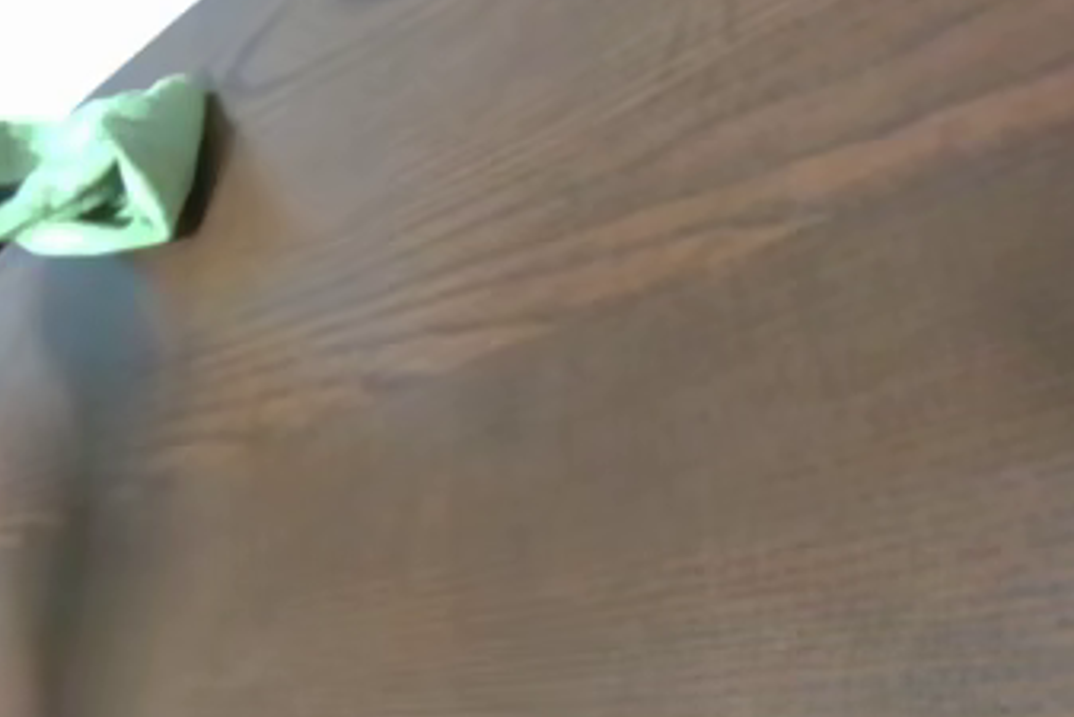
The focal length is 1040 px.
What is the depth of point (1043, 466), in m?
0.240
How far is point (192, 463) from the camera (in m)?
0.490
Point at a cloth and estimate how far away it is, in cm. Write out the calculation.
Position in the image: (100, 164)
Opposite edges: (76, 109), (76, 253)
Span in pixels = 253 − 109 = 144 px
Physical span ≈ 7.6 cm
Depth = focal length × physical span / span in pixels = 1040 × 7.6 / 144 = 54.9 cm
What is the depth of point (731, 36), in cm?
34.3
